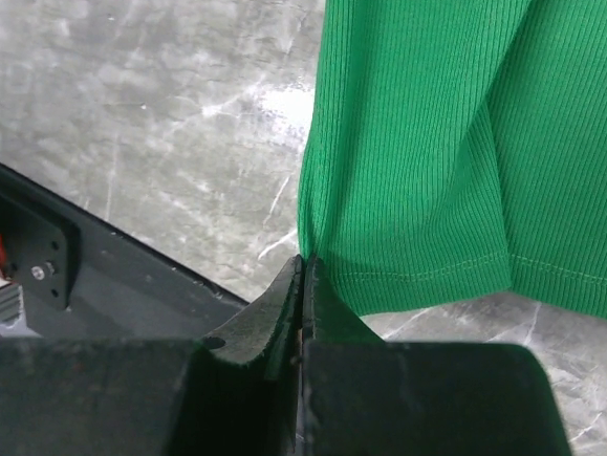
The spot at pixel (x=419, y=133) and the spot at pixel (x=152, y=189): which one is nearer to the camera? spot at pixel (x=419, y=133)
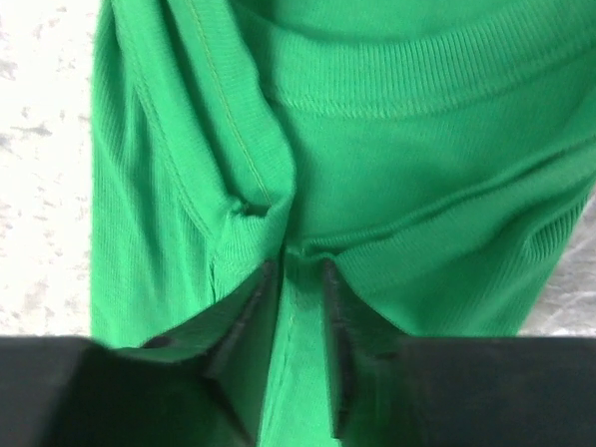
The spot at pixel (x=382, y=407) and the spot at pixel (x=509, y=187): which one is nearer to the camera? spot at pixel (x=382, y=407)
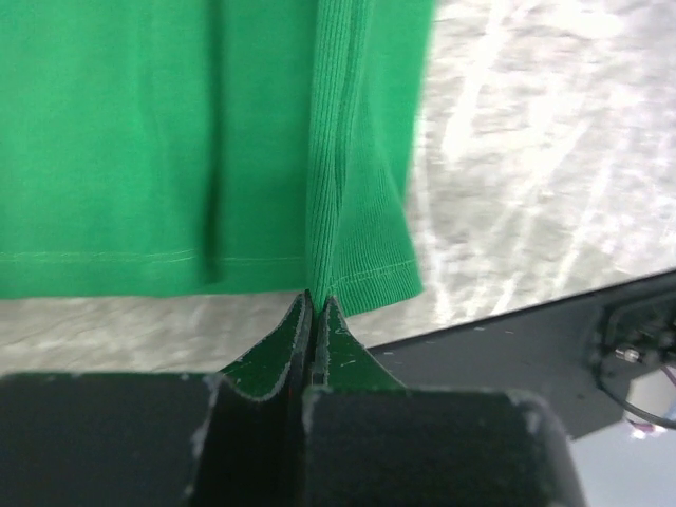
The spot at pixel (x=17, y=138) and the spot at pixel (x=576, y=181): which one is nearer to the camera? spot at pixel (x=17, y=138)
